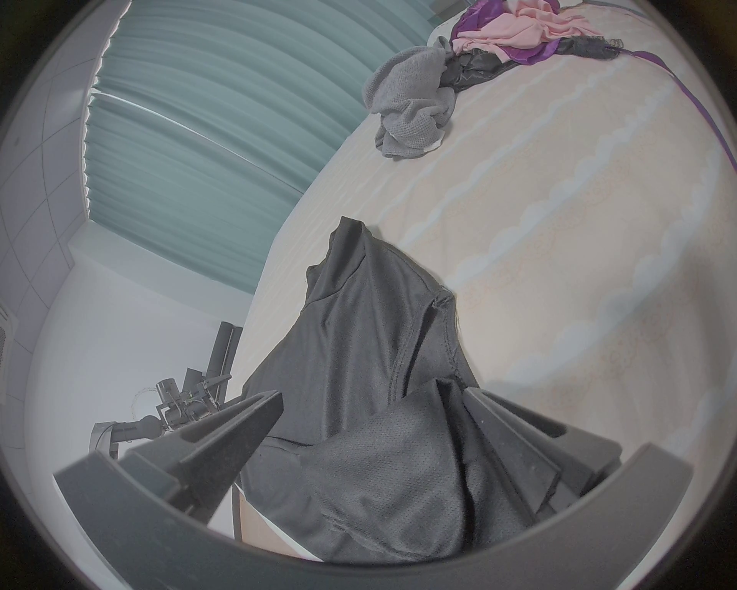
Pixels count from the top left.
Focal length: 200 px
**Question:** What's the range from the camera to pixel 323,154, in centimetres? Return JSON.
**Answer:** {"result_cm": 122.9}

**Question:** Which one is closer up, pixel 421,214 or pixel 272,154? Return JSON.
**Answer:** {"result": "pixel 421,214"}

**Question:** distance from camera to pixel 475,163, in centimetres? Return JSON.
**Answer:** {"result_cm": 16.0}

**Question:** Which sits further from the lens, pixel 288,297 or pixel 520,157? Return JSON.
**Answer:** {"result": "pixel 288,297"}

**Question:** So is pixel 502,258 further from the camera than 5 cm, would you say? Return JSON.
**Answer:** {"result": true}

**Question:** Taking depth into account, what's the distance between pixel 475,163 and pixel 502,258, in centimetres? Return JSON.
**Answer:** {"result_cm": 11.6}

